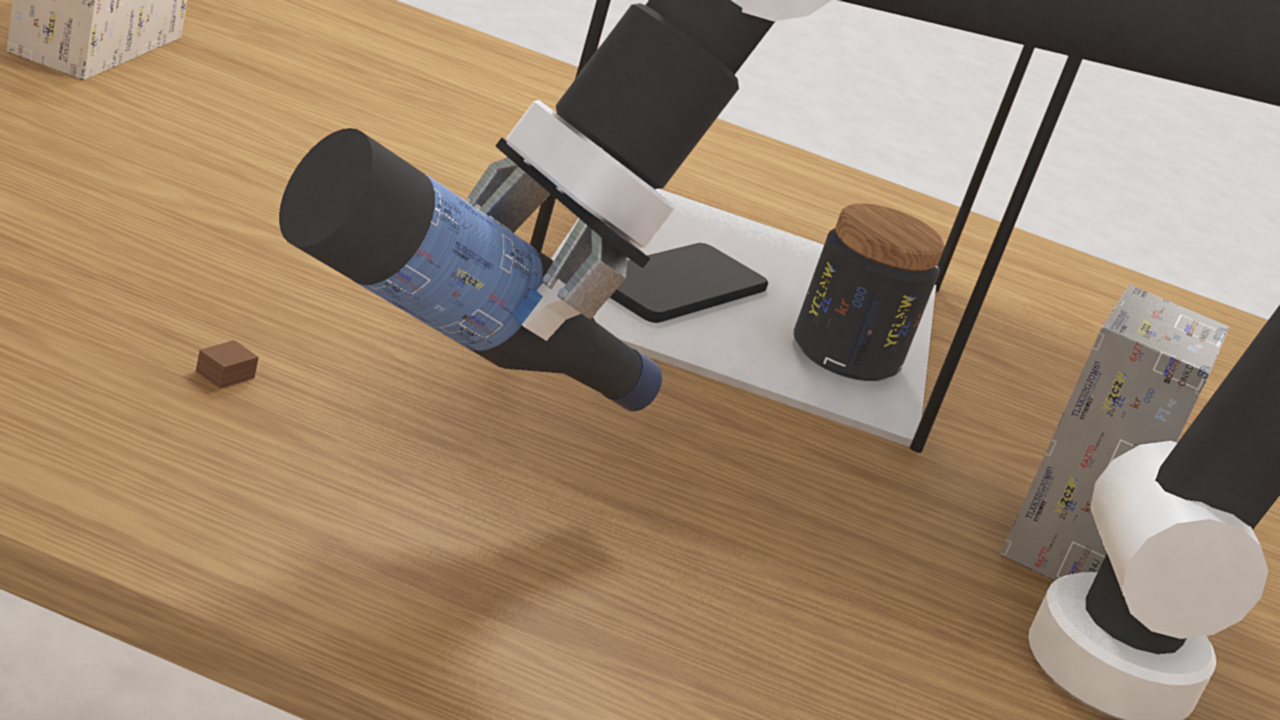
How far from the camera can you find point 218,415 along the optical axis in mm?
935

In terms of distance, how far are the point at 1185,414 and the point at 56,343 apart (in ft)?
2.039

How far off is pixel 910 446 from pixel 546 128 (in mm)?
395

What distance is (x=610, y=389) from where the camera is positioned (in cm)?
91.4

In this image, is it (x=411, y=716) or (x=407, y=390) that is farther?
(x=407, y=390)

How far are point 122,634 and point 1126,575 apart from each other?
49.0 centimetres

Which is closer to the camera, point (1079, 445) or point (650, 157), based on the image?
point (650, 157)

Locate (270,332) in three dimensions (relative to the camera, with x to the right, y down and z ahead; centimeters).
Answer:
(-21.8, -1.6, 102.9)

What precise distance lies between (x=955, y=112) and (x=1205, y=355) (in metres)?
3.490

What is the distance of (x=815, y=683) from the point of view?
2.857 ft

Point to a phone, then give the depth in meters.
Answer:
(685, 283), 1.223 meters

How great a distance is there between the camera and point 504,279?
82.5 centimetres

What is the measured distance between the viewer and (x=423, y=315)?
2.700 ft

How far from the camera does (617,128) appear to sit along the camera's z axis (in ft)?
2.691

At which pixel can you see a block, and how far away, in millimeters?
(227, 364), 956 millimeters

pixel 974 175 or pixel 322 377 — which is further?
pixel 974 175

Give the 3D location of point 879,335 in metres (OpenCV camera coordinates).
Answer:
(0.159, -0.016, 1.160)

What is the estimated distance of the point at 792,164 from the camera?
155.1 cm

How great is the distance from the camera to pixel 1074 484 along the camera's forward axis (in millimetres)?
1003
